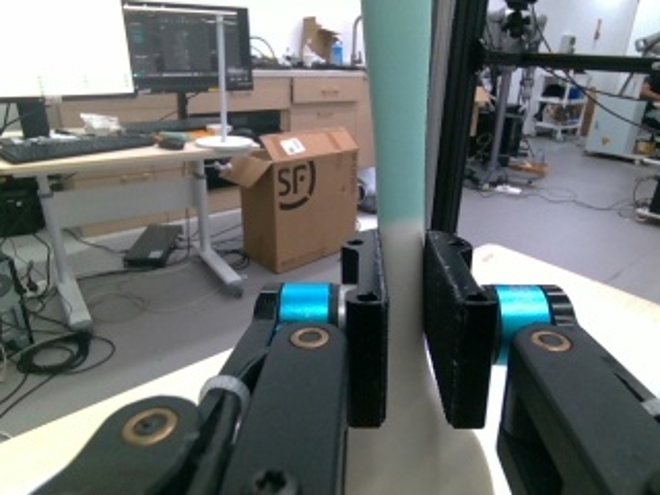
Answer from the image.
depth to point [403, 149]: 9 cm.
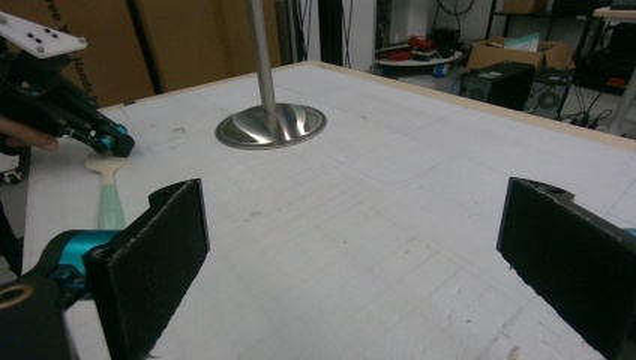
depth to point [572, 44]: 270 cm.
